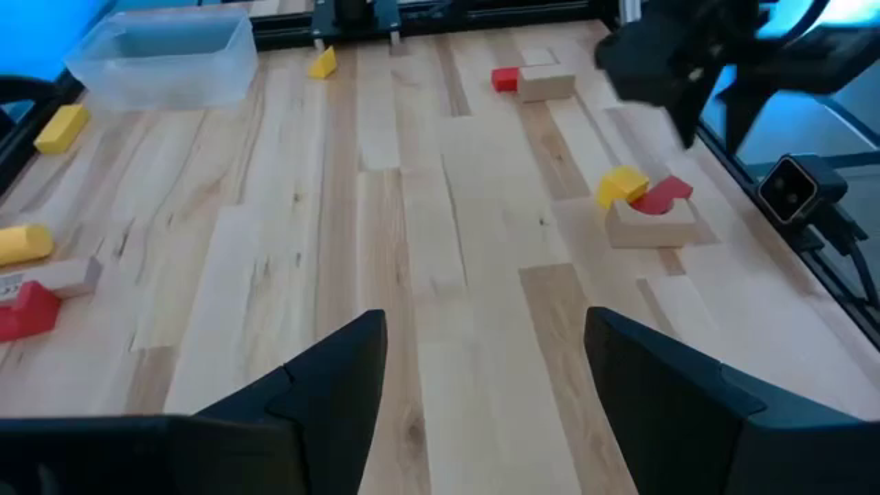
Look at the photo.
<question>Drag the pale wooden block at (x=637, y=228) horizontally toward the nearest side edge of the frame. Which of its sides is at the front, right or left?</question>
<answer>right</answer>
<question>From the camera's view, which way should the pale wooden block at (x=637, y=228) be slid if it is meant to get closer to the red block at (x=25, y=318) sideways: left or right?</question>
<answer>left</answer>
